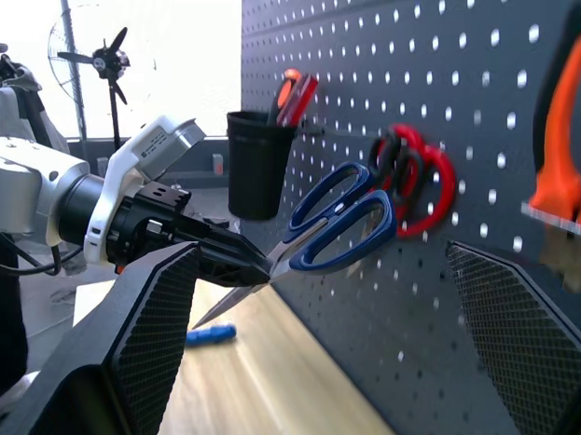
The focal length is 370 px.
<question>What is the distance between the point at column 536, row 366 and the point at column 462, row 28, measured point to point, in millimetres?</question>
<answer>Close to 230 mm.</answer>
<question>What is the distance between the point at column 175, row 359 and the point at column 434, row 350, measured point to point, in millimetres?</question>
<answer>Close to 257 mm.</answer>
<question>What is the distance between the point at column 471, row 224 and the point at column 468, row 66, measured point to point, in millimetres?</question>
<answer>Close to 100 mm.</answer>
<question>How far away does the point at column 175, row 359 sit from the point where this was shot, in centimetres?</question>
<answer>That's 8.2 cm.</answer>
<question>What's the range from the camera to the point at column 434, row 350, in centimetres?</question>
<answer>I'd say 28.6 cm.</answer>
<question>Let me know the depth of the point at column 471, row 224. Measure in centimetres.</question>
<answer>The point at column 471, row 224 sits about 23.9 cm away.</answer>
